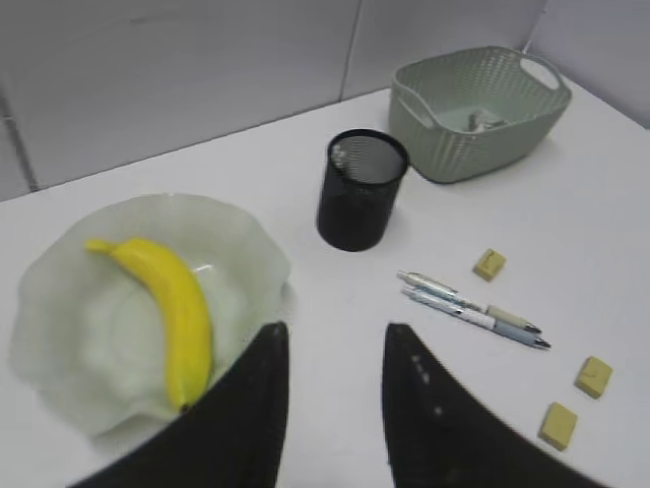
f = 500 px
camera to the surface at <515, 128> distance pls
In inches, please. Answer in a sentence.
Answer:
Relative to the camera, the surface at <515, 128> sits at a depth of 22.4 inches.
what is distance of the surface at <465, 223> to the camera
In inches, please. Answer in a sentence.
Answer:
Measured from the camera, the surface at <465, 223> is 22.6 inches away.
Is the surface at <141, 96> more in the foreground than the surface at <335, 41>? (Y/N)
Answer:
Y
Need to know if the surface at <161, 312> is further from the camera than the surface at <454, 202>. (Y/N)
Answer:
N
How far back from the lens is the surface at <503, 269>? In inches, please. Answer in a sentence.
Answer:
From the lens, the surface at <503, 269> is about 21.0 inches away.
